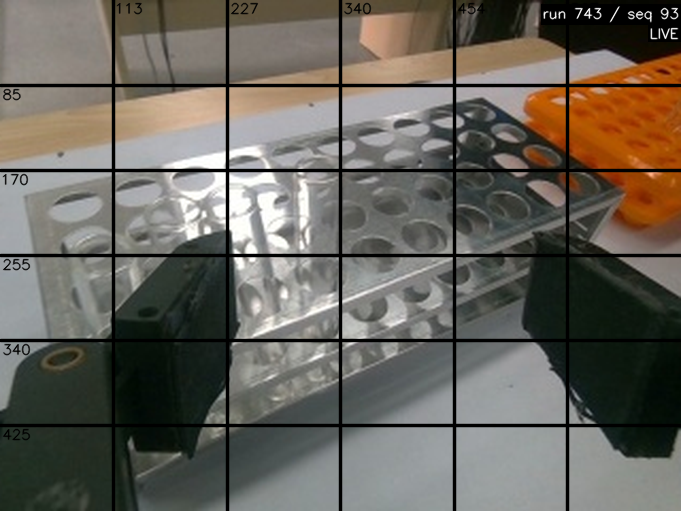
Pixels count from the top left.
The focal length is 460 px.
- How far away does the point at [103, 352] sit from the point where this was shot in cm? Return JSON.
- {"value_cm": 6.9}
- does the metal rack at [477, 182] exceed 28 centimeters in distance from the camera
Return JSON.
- {"value": false}
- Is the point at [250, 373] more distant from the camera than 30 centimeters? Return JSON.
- {"value": false}
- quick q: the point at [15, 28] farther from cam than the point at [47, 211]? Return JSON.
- {"value": true}
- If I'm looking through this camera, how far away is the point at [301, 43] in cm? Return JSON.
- {"value_cm": 222.7}
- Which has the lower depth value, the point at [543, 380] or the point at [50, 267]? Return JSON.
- {"value": "point at [50, 267]"}
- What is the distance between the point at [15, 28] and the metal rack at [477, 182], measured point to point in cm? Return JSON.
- {"value_cm": 271.0}
